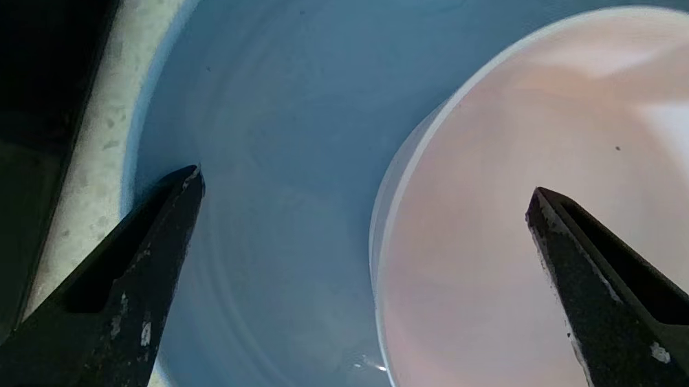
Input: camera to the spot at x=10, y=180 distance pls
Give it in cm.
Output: Approximately 13.1 cm
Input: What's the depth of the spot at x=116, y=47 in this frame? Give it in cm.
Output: Approximately 13.9 cm
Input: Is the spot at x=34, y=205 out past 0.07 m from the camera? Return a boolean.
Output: True
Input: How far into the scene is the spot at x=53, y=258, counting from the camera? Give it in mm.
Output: Approximately 137 mm
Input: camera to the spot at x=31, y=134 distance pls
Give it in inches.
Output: Approximately 5.2 in
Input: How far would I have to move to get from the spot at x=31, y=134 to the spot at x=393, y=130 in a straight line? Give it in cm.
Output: Approximately 11.6 cm
